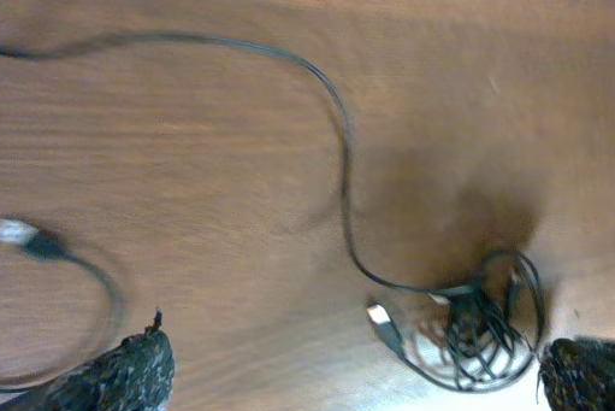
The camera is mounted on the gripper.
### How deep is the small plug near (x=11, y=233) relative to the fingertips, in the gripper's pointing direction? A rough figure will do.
122 mm

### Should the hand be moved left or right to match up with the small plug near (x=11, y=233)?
left

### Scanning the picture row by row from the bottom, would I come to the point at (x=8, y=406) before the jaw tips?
yes

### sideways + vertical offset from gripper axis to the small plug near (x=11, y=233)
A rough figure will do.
202 mm to the left and 33 mm down

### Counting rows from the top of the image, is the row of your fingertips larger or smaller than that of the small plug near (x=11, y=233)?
larger

